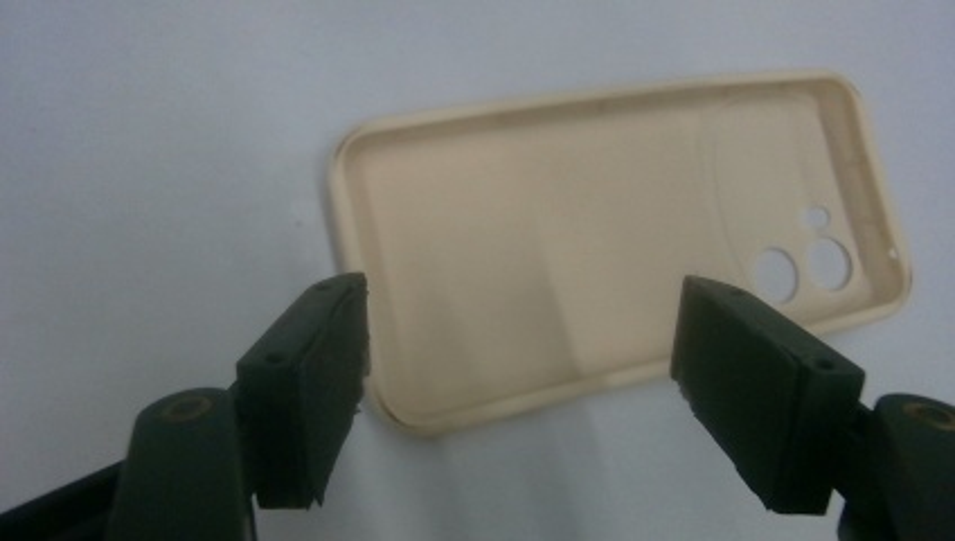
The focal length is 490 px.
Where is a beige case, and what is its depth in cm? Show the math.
Pixel: (532, 210)
Opposite edges: (581, 95), (651, 375)
Span in the image = √((651 − 581)² + (375 − 95)²) = 289 px
True span ≈ 8.6 cm
Distance from the camera = focal length × true span / span in the image = 490 × 8.6 / 289 = 14.6 cm
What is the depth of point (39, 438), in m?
0.114
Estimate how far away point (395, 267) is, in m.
0.133
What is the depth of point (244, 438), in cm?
6.3
